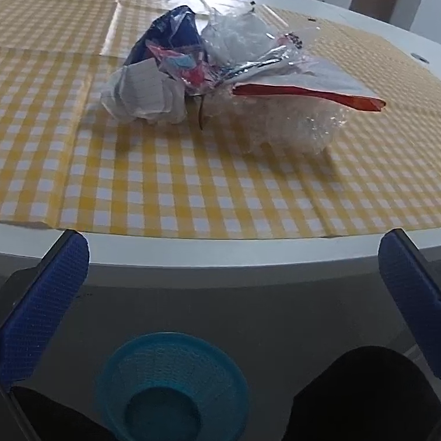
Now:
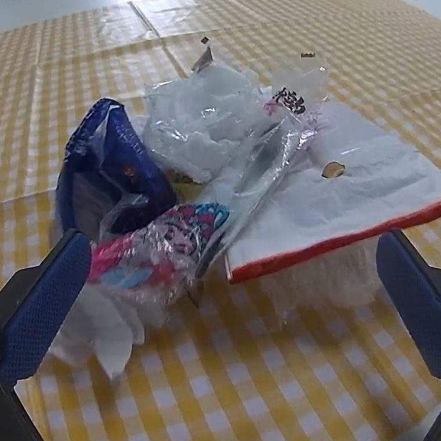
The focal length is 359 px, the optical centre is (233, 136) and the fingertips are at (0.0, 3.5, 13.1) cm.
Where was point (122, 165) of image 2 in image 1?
[182, 42]
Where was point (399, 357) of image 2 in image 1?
[324, 197]
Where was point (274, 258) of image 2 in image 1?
[262, 86]
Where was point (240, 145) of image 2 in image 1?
[257, 56]
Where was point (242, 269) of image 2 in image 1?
[243, 86]
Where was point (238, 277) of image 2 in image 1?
[237, 93]
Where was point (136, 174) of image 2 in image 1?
[191, 46]
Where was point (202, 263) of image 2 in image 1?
[219, 81]
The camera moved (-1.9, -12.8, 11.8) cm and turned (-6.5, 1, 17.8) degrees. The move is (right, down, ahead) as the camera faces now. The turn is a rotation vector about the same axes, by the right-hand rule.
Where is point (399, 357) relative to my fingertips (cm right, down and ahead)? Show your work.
In image 1: (324, 197)
Lens distortion: too large to triangulate
Depth by eye ≈ 15.7 cm
Right of the camera ≈ 9.3 cm
Down from the camera ≈ 12.3 cm
From the fingertips = (right, down, depth) - fingertips = (9.3, 12.3, 15.7) - (0.0, 3.5, 13.1) = (9.3, 8.8, 2.6) cm
If I closed now, would that point be between the fingertips? no
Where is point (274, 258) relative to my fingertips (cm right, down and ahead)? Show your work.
In image 1: (262, 86)
Lens distortion: small
With the camera's turn undone = (262, 86) rotated by (6.5, -1, -17.8) degrees = (233, 39)
Shift in y = 39 - 258 = -219 px
Pixels from centre = 39 - 136 = -97 px
Depth = (focal length × move down - pixels from centre × move ahead) / shift = (359 × (-12.8) - (-97) × 11.8) / (-219) = (-4595.2 - (-1144.6)) / (-219) = -3450.6 / (-219) = 15.8 cm
Right of the camera ≈ 1.9 cm
Down from the camera ≈ 5.6 cm
From the fingertips = (right, down, depth) - fingertips = (1.9, 5.6, 15.8) - (0.0, 3.5, 13.1) = (1.9, 2.1, 2.7) cm
If I closed now, would that point be between the fingertips? no
